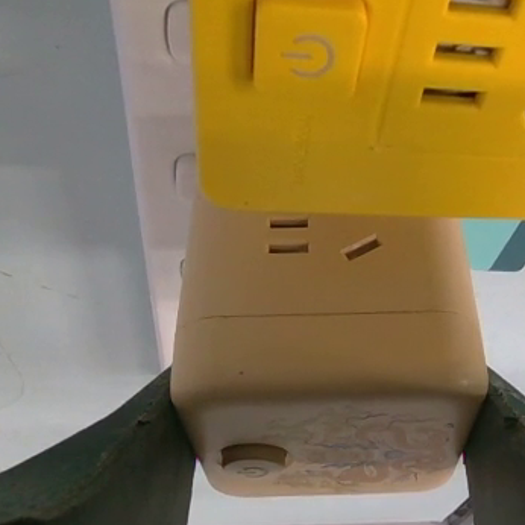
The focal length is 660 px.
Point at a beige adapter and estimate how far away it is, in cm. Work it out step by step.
Position in the image: (326, 349)
Endpoints: (175, 342), (486, 371)
Size in the image = √((486 − 175)² + (371 − 342)²) = 312 px
Physical size ≈ 5.4 cm
Distance = focal length × physical size / size in the image = 660 × 5.4 / 312 = 11.4 cm
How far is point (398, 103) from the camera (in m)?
0.080
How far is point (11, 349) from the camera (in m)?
0.288
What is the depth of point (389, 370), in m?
0.110
